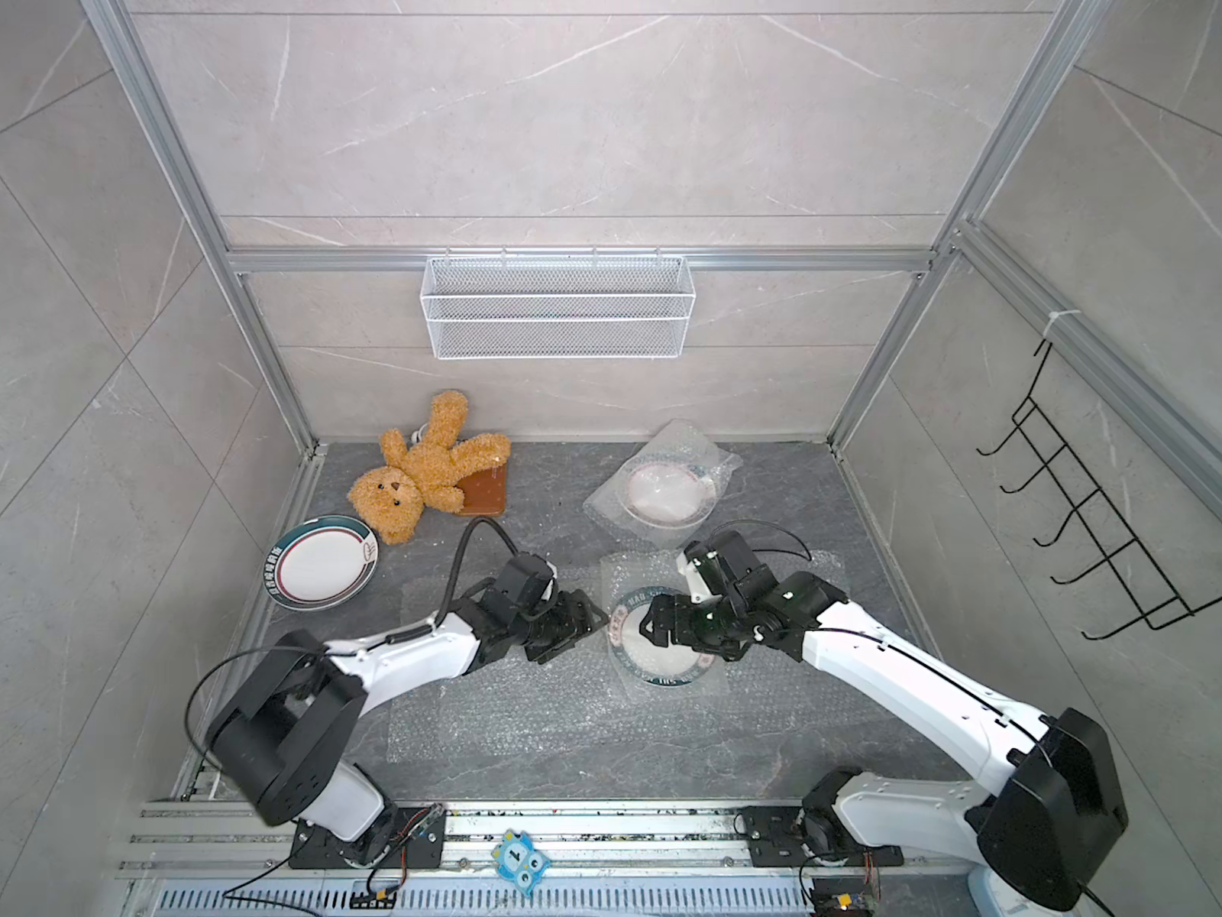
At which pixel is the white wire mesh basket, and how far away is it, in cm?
(616, 315), 89.6 cm
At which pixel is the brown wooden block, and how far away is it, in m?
(485, 489), 1.107 m
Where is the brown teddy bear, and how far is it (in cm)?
(391, 502), 101.9 cm
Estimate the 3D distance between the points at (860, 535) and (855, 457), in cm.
25.1
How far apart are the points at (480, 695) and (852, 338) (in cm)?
94.5
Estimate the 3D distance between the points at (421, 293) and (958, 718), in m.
0.829
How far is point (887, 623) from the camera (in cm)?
96.0
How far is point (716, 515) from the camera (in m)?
1.100
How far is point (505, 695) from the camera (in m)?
0.866
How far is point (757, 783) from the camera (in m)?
0.800
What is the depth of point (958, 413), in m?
0.930
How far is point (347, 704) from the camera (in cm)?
43.9
